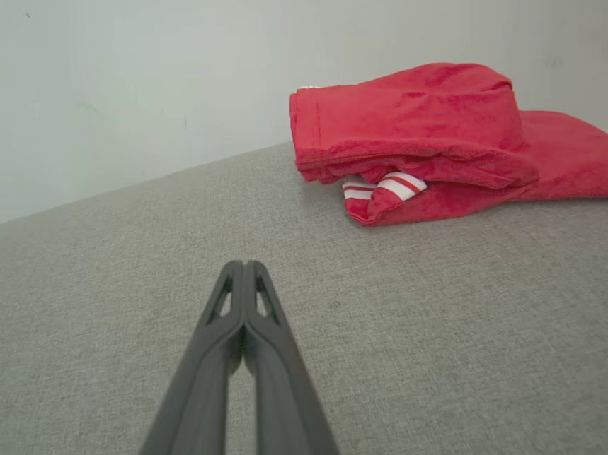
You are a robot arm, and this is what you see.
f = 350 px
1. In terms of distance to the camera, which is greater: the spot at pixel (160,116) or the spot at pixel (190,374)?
The spot at pixel (160,116)
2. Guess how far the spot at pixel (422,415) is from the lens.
164 mm
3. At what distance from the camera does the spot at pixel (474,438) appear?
155 mm
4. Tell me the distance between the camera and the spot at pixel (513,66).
733 mm
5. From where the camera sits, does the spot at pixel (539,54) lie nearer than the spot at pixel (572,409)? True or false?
False
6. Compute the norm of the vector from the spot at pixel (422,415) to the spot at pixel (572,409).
61 mm
